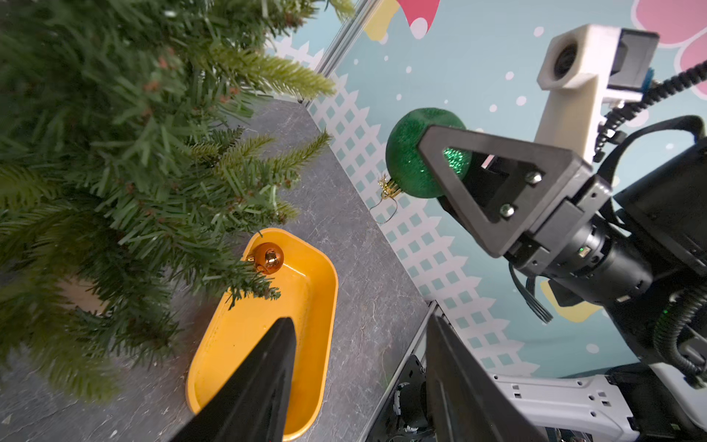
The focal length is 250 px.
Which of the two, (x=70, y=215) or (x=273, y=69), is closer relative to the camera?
(x=273, y=69)

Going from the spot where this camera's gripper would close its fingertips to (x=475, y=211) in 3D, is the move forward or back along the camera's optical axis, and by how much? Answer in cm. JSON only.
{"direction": "forward", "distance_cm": 5.5}

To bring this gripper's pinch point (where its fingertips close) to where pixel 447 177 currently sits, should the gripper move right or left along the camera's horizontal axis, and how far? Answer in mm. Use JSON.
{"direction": "right", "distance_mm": 55}

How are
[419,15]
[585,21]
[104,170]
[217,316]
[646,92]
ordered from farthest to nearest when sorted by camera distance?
[419,15] → [585,21] → [217,316] → [646,92] → [104,170]

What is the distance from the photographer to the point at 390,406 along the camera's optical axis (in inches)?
17.71

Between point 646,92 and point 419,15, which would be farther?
point 419,15

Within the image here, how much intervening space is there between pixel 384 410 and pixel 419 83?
0.69m

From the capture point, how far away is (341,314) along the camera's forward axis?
1.609ft

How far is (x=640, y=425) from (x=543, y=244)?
13.20 inches

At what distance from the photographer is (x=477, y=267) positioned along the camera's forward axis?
0.66 meters

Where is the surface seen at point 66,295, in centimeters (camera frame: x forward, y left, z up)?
(14.5, 17.1, -4.5)

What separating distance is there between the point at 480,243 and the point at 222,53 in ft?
0.55

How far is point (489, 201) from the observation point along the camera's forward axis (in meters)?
0.17

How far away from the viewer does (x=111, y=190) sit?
0.14 metres

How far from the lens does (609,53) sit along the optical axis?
0.15 metres

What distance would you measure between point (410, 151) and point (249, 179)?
100 millimetres

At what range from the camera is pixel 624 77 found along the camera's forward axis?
5.84 inches

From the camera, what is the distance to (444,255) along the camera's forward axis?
2.293 ft

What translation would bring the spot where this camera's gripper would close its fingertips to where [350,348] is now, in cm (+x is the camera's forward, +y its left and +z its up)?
(37.1, 1.1, -18.6)

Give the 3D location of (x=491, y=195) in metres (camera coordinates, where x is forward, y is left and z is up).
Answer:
(0.167, -0.092, 0.012)

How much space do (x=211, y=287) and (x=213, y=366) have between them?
236 millimetres

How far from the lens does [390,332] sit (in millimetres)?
555

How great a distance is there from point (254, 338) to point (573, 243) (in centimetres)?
38.1

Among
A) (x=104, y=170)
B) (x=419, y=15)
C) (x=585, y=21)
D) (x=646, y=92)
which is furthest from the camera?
(x=419, y=15)

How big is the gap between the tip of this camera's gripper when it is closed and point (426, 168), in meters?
0.11

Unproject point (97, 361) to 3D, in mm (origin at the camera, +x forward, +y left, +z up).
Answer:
(139, 146, -77)
